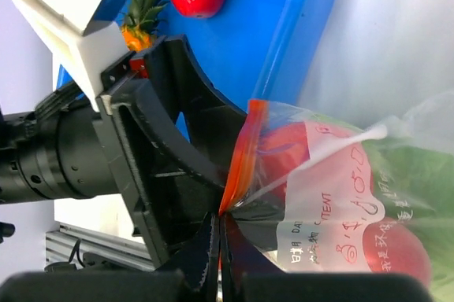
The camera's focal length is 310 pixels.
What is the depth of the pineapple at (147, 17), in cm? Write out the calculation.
True span ≈ 4.9 cm
Endpoints: (128, 10), (159, 21)
Span in pixels = √((159 - 128)² + (21 - 10)²) = 33 px
Distance from the camera = focal length × true span / span in pixels = 310 × 4.9 / 33 = 46.0 cm
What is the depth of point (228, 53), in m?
0.444
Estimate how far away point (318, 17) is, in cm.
32.7
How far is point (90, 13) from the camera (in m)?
0.128
